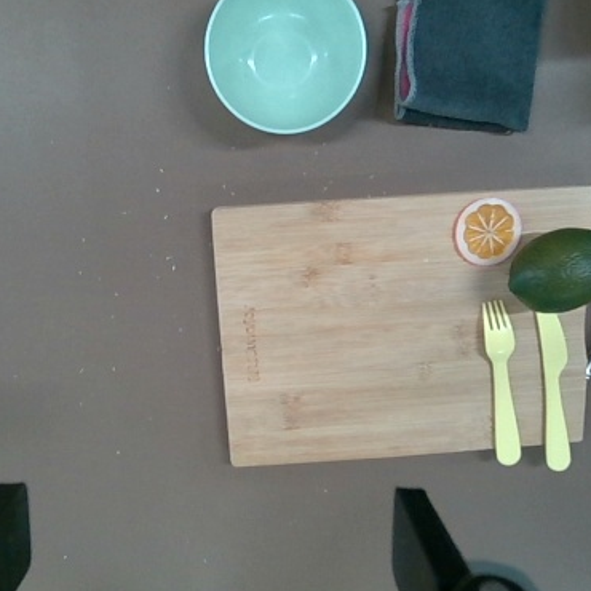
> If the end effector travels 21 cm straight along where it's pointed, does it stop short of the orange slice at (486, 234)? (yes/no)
Yes
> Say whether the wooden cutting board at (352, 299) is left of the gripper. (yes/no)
No
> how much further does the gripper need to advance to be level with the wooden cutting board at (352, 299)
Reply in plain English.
The forward distance from the fingertips along the gripper's axis to the wooden cutting board at (352, 299) is 37.8 cm.
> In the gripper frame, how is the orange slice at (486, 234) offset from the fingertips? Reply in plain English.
Measured from the fingertips in the tool frame, the orange slice at (486, 234) lies 20.9 cm right, 5.4 cm up and 37.0 cm forward.
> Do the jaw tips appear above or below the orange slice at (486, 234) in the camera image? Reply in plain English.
In the camera image, the jaw tips are below the orange slice at (486, 234).
